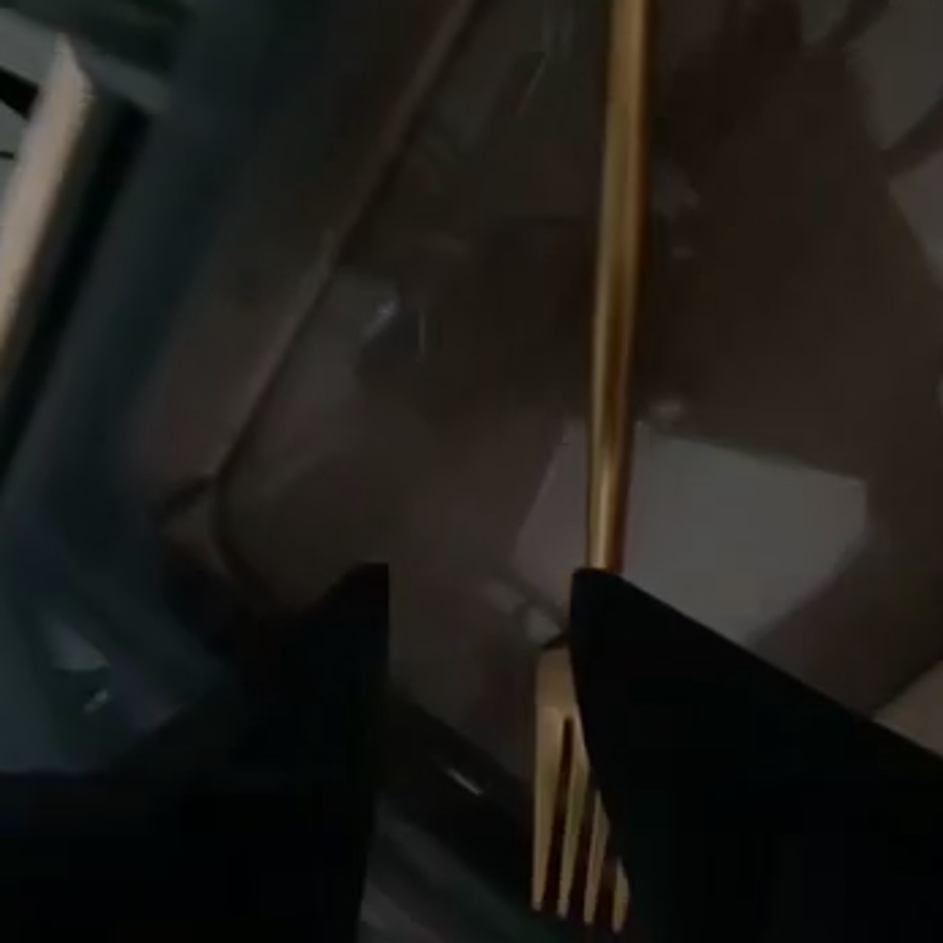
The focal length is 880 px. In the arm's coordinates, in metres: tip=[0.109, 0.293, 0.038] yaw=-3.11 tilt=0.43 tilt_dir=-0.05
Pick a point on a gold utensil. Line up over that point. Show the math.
Gold utensil: at (612, 384)
Where the gripper would land: (586, 501)
Error right in the picture ≈ 0.004 m
Error up in the picture ≈ 0.020 m
Picture right, in the arm's axes = (cos(yaw), sin(yaw)) = (cos(-3.11), sin(-3.11)) = (-1.000, -0.032)
Picture up, in the arm's axes = (-sin(yaw), cos(yaw)) = (0.032, -1.000)
Move = error right · picture right + error up · picture up = 0.004 · (-1.000, -0.032) + 0.020 · (0.032, -1.000) = (-0.003, -0.020) m
Target = tip + move = (0.109, 0.293) + (-0.003, -0.020) = (0.106, 0.273) m
Length of the move = √((-0.003)² + (-0.020)²) = 0.02022 m
Lined up already (within 0.02 m)? 0.02022 ≥ 0.02, so no
